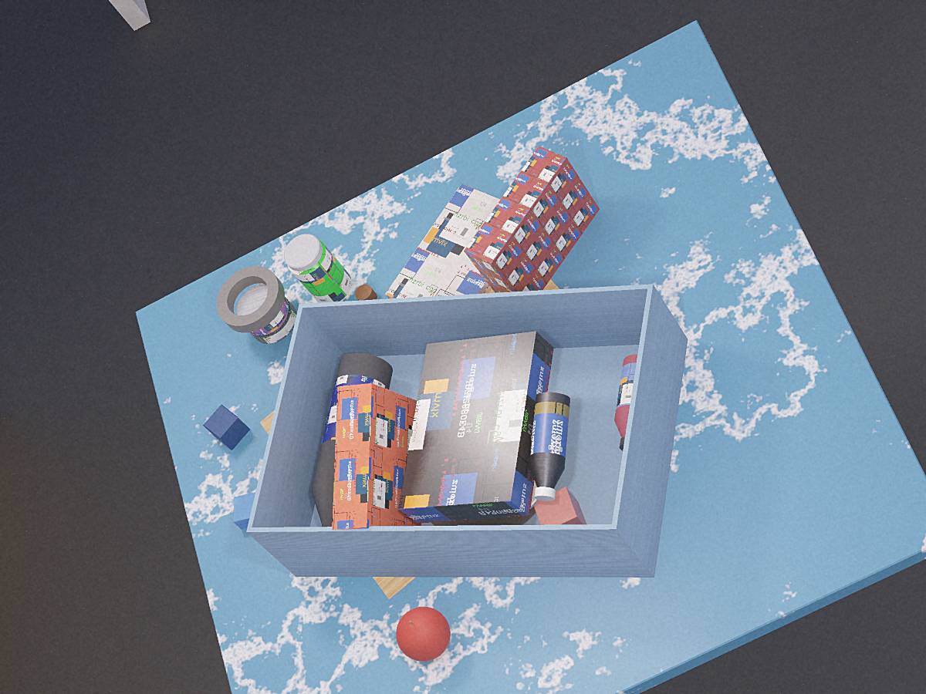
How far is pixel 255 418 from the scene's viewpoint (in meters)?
3.75

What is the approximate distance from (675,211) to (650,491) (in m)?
0.53

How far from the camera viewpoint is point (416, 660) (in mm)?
3359

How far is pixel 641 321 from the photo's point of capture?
344.7 cm

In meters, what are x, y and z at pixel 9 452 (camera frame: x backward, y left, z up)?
(-5.175, 1.041, -0.242)

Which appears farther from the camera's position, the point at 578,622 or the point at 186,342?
the point at 186,342

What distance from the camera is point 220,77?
5.51m

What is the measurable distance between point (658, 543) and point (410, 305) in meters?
0.55

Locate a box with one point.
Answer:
[370, 456]

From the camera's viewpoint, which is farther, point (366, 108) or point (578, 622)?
point (366, 108)

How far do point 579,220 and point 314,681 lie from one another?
2.792 feet

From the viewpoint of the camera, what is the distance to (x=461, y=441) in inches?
133.09

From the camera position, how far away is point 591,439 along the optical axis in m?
3.46

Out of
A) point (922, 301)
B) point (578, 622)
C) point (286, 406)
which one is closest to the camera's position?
point (578, 622)

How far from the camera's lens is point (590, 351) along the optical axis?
3.55m

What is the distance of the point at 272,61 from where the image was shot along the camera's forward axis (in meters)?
5.46

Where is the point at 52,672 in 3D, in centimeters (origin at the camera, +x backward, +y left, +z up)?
(-482.0, 87.9, -69.5)

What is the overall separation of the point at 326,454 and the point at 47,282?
2.04 m
